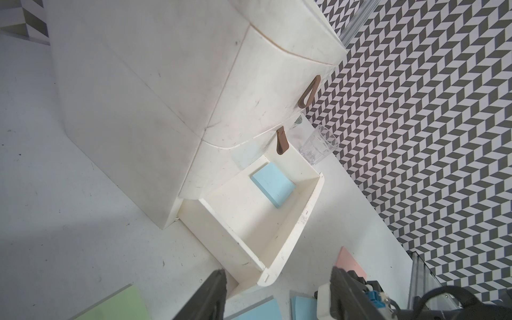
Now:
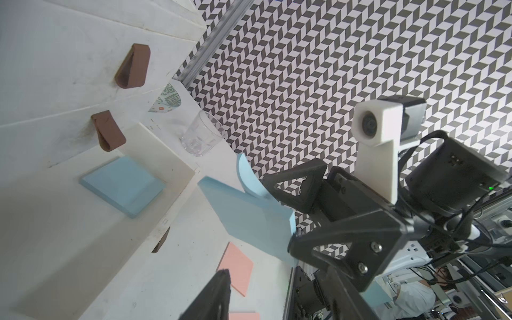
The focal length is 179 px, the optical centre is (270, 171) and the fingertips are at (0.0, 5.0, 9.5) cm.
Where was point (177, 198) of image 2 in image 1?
[311, 195]
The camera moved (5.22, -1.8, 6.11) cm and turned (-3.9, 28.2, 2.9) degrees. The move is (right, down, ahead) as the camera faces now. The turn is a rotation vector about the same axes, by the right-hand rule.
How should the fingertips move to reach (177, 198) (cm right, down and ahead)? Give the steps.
In image 1: (311, 195)
Lens distortion: small
With the camera's turn undone = (311, 195) rotated by (3.9, -28.2, -2.9) degrees = (222, 183)
Parallax in x = 222 - 177 = 45 px
Pixels from centre = 222 - 270 = -48 px
Depth = (focal length * move right - pixels from centre * move ahead) / parallax = (179 * 5.22 - (-48) * 6.11) / 45 = (934.38 - (-293.28)) / 45 = 1227.66 / 45 = 27.3 cm
Right of the camera: about -14.2 cm
Down from the camera: about 3.9 cm
Offset = (right, down, depth) - fingertips = (-14.2, 3.9, 27.3) - (0.0, 5.0, 9.5) = (-14.2, -1.1, 17.8) cm
Would closing now pinch that exact spot? no
